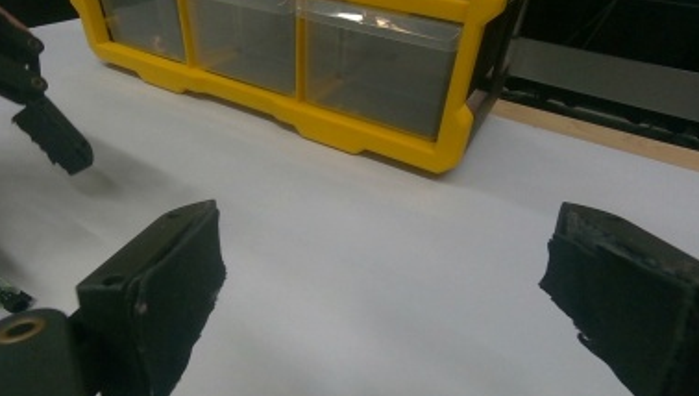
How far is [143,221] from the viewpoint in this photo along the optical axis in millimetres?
239

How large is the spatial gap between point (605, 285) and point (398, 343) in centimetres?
12.4

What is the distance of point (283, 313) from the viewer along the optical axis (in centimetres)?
19.5

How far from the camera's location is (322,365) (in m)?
0.175

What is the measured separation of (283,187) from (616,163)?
0.881ft

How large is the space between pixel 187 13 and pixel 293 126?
131 millimetres

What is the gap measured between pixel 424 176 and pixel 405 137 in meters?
0.032

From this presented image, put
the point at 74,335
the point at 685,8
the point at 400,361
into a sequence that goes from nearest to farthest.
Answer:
the point at 74,335 → the point at 400,361 → the point at 685,8

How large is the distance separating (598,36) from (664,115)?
0.391 m

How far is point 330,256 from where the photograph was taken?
8.93 inches

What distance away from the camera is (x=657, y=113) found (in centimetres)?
152.1

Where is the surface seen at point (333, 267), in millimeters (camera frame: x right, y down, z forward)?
(-9, 38, 221)

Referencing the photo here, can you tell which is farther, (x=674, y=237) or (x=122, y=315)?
(x=674, y=237)

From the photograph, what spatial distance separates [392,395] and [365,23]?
0.700 feet

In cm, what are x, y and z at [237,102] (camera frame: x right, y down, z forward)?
(-9.9, -8.4, 35.3)

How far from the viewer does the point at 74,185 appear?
260mm

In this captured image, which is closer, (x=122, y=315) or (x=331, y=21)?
(x=122, y=315)

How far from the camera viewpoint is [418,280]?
21.8 centimetres

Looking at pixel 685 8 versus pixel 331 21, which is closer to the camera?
pixel 331 21

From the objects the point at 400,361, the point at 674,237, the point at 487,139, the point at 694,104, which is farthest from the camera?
the point at 694,104

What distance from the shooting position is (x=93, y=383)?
6.4 centimetres

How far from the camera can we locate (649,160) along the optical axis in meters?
0.339

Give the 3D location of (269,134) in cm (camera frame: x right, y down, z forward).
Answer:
(-6.7, -5.3, 33.2)
